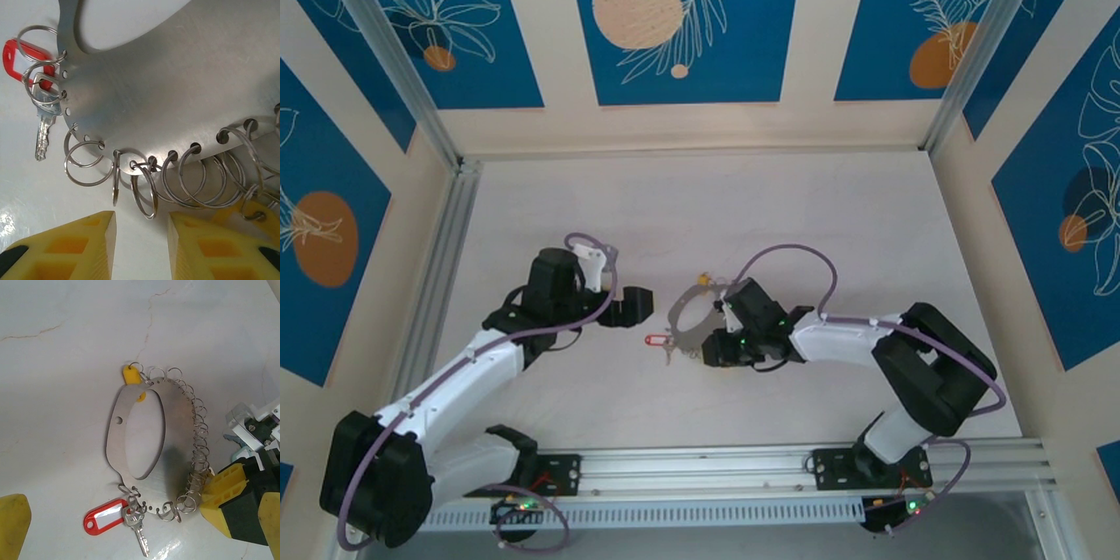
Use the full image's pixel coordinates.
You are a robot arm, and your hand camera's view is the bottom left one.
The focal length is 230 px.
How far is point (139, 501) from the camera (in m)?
0.241
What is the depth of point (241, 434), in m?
0.213
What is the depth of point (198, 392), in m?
0.343
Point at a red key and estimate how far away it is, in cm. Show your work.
Location: (106, 520)
Opposite edges: (84, 527), (123, 508)
Span in pixels = √((123 − 84)² + (527 − 508)²) = 43 px
Real span ≈ 4.2 cm
Depth = focal length × real span / span in pixels = 230 × 4.2 / 43 = 22.5 cm
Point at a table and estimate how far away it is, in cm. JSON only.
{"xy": [41, 396], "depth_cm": 22.9}
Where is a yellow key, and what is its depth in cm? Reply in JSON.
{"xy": [131, 375], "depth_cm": 28.6}
